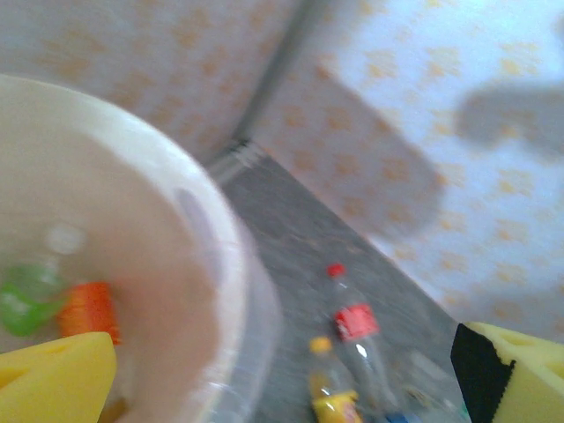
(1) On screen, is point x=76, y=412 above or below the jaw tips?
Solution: Below.
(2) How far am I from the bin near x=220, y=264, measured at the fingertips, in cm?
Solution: Approximately 14.8 centimetres.
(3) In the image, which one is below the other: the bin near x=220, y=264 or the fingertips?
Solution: The fingertips.
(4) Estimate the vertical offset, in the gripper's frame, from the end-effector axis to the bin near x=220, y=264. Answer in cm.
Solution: Down by 6.3 centimetres.
